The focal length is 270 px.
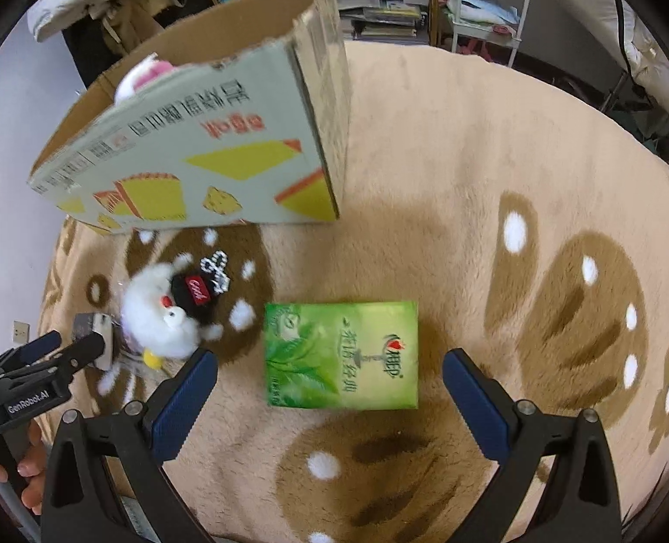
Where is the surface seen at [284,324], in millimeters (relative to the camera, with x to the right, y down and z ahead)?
(-24, 26, 126)

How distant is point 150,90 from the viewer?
60 mm

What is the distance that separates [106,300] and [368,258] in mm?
232

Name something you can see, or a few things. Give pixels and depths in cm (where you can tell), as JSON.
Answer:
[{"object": "duck plush", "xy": [162, 313], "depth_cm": 13.2}, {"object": "shelf cart", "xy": [484, 23]}, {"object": "green tissue pack", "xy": [343, 355], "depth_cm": 11.9}, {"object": "box", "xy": [192, 150], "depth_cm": 9.5}, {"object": "pink plush", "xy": [146, 77], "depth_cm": 5.5}]

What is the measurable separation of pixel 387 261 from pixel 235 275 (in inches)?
3.81

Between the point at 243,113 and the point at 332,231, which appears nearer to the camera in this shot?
the point at 243,113

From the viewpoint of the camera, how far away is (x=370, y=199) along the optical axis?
166 millimetres

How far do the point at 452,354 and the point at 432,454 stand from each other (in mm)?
73

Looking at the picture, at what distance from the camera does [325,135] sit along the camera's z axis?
10.2 cm

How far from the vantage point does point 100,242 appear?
19.8cm

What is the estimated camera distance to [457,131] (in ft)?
0.566

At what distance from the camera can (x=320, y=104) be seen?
0.089 meters

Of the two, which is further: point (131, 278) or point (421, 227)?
point (131, 278)

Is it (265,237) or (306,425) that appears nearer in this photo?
(306,425)

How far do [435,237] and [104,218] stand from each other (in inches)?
9.80

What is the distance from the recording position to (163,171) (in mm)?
107

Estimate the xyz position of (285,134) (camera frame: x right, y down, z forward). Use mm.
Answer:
(-18, -51, 90)

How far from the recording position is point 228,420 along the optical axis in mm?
143
